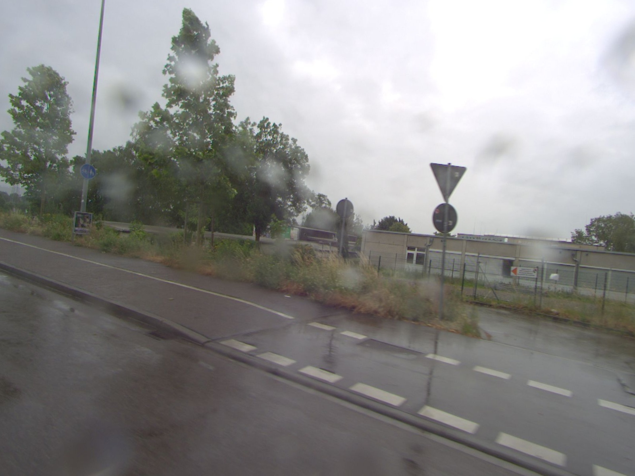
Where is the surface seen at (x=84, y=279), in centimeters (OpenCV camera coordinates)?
(-504, 87, 861)

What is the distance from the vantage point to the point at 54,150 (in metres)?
20.5

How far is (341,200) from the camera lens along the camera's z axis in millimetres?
12581

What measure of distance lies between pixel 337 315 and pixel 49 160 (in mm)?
20126

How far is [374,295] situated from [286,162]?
3525 cm

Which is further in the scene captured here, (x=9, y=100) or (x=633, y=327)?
(x=9, y=100)

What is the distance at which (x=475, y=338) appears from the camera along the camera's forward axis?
7.26 metres

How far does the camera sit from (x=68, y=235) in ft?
56.1

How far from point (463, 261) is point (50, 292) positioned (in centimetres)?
3629

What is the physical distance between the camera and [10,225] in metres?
19.8

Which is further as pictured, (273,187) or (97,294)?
(273,187)

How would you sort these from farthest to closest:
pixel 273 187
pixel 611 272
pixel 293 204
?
pixel 293 204
pixel 273 187
pixel 611 272

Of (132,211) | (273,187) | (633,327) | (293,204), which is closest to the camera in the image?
(633,327)

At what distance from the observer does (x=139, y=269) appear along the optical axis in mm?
10729

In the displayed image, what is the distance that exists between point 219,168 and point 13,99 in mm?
13597

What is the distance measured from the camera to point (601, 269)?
107 ft

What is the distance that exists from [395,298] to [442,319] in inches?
48.7

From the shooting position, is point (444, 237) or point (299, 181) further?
point (299, 181)

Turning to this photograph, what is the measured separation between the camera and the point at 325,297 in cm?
883

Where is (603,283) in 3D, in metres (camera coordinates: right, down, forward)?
(24.33, 3.77, 32.54)

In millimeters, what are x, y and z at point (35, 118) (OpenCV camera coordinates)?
(-14186, -5781, 20321)

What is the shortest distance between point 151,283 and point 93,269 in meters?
2.21

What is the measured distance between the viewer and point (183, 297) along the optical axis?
7635mm
